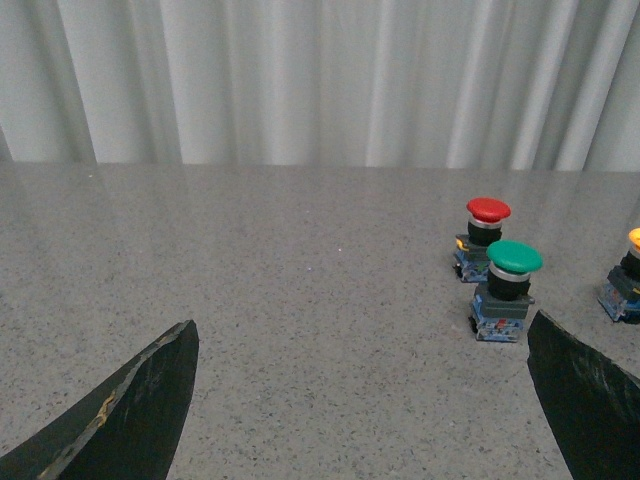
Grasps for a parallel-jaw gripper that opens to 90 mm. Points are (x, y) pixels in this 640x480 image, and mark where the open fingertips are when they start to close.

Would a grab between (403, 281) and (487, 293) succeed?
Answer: No

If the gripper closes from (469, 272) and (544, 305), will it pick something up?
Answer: Yes

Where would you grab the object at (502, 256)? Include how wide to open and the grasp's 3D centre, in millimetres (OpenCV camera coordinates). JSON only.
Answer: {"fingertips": [[466, 275], [549, 298]], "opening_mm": 60, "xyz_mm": [142, 30, 303]}

